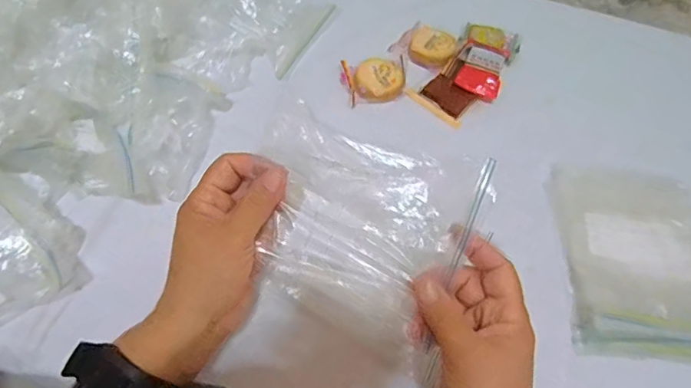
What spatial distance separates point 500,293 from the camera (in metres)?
0.296

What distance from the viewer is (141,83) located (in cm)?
41.7

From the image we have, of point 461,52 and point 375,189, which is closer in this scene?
point 375,189

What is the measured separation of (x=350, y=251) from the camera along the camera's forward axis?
30.9cm

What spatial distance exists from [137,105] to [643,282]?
0.451 metres

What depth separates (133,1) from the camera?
0.426 metres

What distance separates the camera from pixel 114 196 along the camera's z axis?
16.22 inches

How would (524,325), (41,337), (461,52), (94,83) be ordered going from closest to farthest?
(524,325)
(41,337)
(94,83)
(461,52)

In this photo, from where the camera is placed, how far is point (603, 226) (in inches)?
16.85

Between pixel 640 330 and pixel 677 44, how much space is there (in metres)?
0.390

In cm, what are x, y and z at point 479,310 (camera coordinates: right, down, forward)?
(8.6, 7.5, 30.7)

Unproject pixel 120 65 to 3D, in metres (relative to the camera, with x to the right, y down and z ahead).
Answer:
(-0.193, -0.110, 0.410)

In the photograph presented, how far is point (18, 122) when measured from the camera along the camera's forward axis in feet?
1.228

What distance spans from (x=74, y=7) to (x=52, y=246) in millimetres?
212

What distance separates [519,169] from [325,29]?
0.258 m

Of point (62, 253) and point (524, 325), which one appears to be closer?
point (524, 325)

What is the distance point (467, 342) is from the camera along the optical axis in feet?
0.925

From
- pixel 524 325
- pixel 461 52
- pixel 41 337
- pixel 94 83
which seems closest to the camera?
pixel 524 325

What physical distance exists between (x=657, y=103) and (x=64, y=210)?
1.981 feet

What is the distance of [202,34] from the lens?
20.09 inches

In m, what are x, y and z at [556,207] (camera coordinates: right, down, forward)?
(0.193, 0.012, 0.439)

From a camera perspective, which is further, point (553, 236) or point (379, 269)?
point (553, 236)

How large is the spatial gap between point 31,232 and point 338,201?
23.4cm
